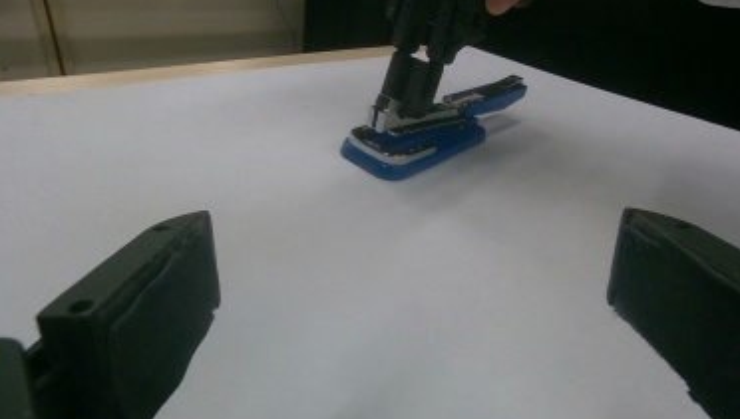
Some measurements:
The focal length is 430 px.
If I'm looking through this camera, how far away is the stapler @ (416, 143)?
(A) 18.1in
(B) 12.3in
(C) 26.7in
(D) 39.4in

B

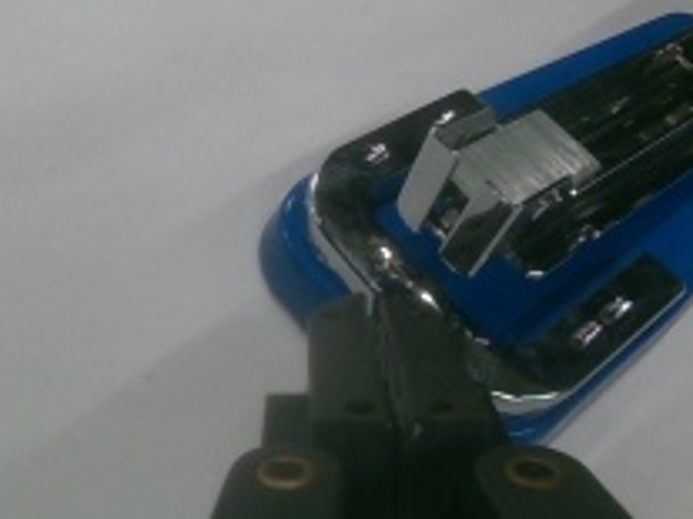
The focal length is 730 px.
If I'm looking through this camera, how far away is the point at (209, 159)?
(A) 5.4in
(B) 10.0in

A

